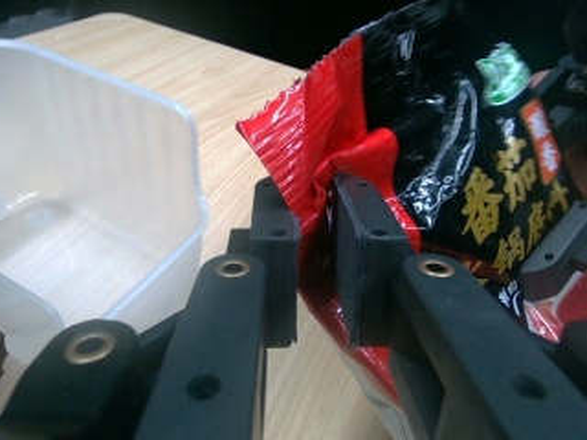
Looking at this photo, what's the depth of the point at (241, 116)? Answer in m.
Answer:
~0.355 m.
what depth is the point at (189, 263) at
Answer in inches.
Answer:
~7.2 in.
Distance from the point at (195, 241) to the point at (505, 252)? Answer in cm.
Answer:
~12.2 cm.
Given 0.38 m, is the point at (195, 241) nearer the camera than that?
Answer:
Yes.
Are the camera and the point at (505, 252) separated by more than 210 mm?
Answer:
No.
